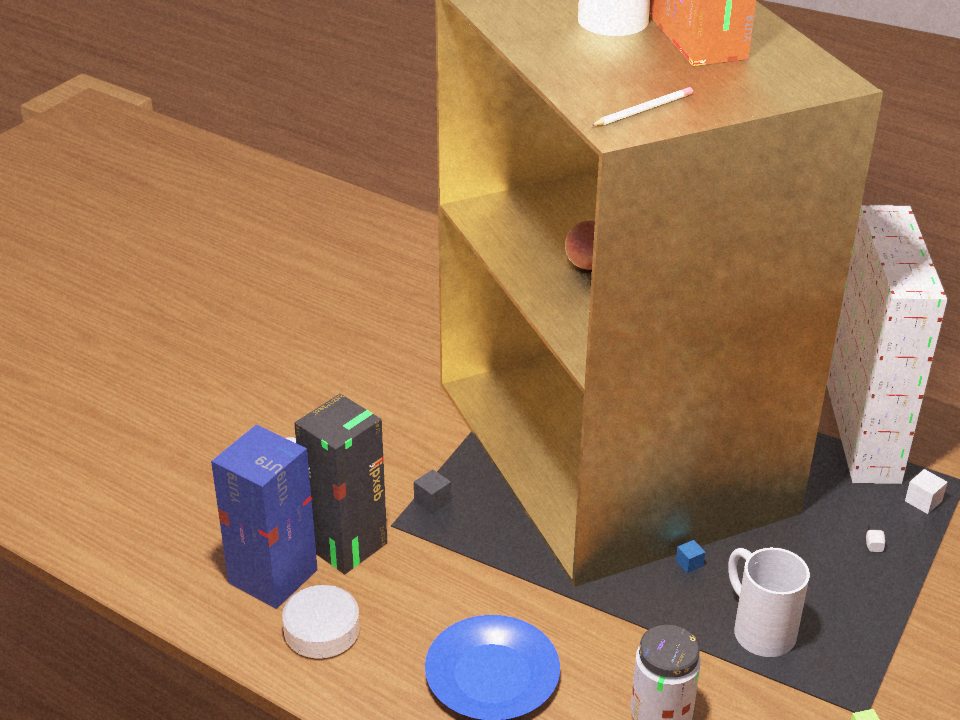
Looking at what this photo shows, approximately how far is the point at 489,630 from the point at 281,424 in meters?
0.458

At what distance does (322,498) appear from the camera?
167.4cm

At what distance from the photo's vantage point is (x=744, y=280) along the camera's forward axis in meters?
1.526

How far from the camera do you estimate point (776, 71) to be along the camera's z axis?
1486 mm

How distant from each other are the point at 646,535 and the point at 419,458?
0.336 meters

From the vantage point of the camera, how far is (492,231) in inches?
69.75

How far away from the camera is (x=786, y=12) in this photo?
14.763 ft

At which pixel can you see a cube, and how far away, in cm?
[432,491], 178.6 cm

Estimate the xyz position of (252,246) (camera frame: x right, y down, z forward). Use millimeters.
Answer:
(-354, -176, 2275)

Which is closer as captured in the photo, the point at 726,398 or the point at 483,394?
the point at 726,398

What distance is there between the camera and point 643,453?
1619 millimetres

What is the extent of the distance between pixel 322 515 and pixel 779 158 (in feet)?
2.158

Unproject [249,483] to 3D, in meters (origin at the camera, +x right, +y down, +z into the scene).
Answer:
(-0.248, 0.133, 1.573)

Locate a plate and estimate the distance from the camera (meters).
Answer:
(492,667), 1.609 meters

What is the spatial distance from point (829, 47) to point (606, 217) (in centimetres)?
314.8

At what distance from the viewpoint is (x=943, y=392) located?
3.038 m

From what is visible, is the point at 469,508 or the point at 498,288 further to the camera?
the point at 498,288

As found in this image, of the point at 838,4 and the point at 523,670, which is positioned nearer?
the point at 523,670

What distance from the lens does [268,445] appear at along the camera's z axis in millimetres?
1614
